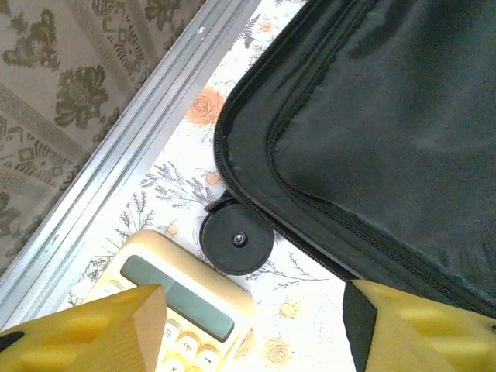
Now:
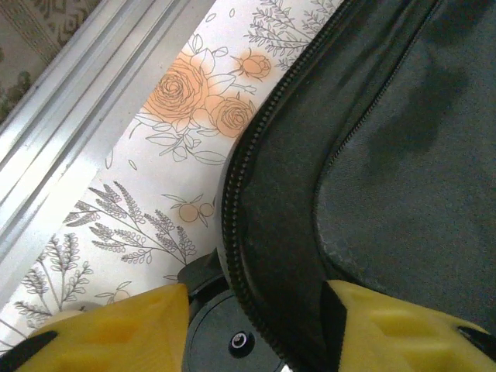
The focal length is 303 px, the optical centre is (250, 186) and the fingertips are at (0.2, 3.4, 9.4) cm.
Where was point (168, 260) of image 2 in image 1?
[200, 207]
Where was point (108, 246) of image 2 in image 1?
[165, 199]
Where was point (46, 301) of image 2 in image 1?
[131, 229]
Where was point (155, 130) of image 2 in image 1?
[191, 131]
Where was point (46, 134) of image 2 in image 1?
[128, 141]
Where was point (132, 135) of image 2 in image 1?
[178, 135]
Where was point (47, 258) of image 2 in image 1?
[131, 205]
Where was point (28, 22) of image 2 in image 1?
[121, 79]
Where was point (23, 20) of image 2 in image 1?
[119, 77]
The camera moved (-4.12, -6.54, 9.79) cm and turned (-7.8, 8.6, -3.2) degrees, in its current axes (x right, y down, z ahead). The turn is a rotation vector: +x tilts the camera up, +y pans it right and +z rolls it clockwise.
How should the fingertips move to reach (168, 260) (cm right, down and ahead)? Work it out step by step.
Same point in image 1: (200, 207)
Lens distortion: small
Corrected for the turn = (200, 207) rotated by (7.8, -8.6, 3.2) degrees = (152, 161)
Disparity in y = 161 - 260 = -99 px
Pixels from centre = 161 - 186 = -25 px
Depth = (focal length × move down - pixels from centre × move ahead) / disparity = (303 × (-6.54) - (-25) × 9.79) / (-99) = (-1981.62 - (-244.75)) / (-99) = -1736.87 / (-99) = 17.5 cm
Right of the camera = (x - centre x) × depth / focal length = (168 - 250) × 17.5 / 303 = -4.7 cm
Down from the camera = (y - centre y) × depth / focal length = (260 - 186) × 17.5 / 303 = 4.3 cm
Offset = (right, down, depth) - fingertips = (-4.7, 4.3, 17.5) - (0.2, 3.4, 9.4) = (-4.9, 0.9, 8.1) cm
Between the fingers? no
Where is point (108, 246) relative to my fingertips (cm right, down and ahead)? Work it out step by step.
Same point in image 1: (165, 199)
Lens distortion: small
Corrected for the turn = (165, 199) rotated by (7.8, -8.6, 3.2) degrees = (113, 151)
Disparity in y = 151 - 246 = -95 px
Pixels from centre = 151 - 186 = -35 px
Depth = (focal length × move down - pixels from centre × move ahead) / disparity = (303 × (-6.54) - (-35) × 9.79) / (-95) = (-1981.62 - (-342.65)) / (-95) = -1638.97 / (-95) = 17.3 cm
Right of the camera = (x - centre x) × depth / focal length = (108 - 250) × 17.3 / 303 = -8.1 cm
Down from the camera = (y - centre y) × depth / focal length = (246 - 186) × 17.3 / 303 = 3.4 cm
Offset = (right, down, depth) - fingertips = (-8.1, 3.4, 17.3) - (0.2, 3.4, 9.4) = (-8.3, 0.0, 7.9) cm
Between the fingers? no
